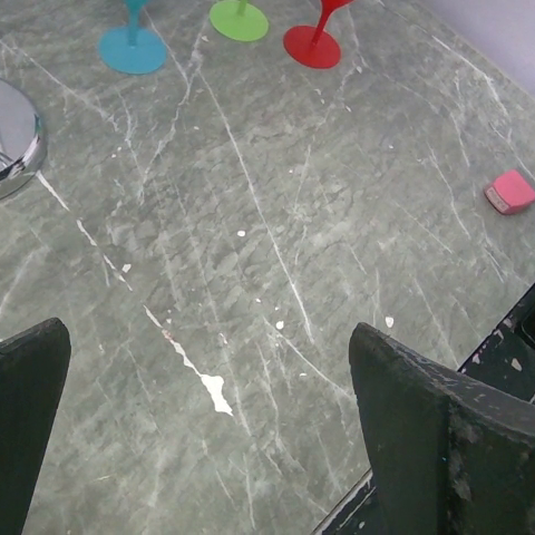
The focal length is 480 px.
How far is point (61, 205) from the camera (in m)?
0.431
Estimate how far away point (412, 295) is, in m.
0.463
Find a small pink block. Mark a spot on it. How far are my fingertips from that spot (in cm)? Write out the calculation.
Where the fingertips would meet: pixel (207, 327), depth ~ 14.9 cm
Small pink block: pixel (512, 195), depth ~ 52.6 cm
Forward = object depth - fingertip depth = 52.6 - 14.9 = 37.7 cm
Right of the fingertips ~ 32.0 cm
Down from the fingertips ~ -10.0 cm
Total distance = sqrt(forward**2 + right**2 + down**2) = sqrt(37.7**2 + 32.0**2 + (-10.0)**2) = 50.5 cm
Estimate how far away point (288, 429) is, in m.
0.382
